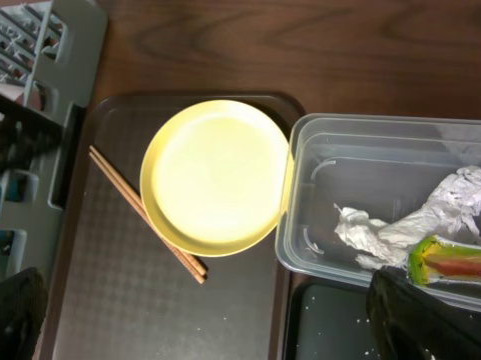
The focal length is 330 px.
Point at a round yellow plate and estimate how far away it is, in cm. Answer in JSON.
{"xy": [212, 170], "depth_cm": 40.0}
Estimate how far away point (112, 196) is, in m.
0.437
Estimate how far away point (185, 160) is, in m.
0.414
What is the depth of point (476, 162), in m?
0.308
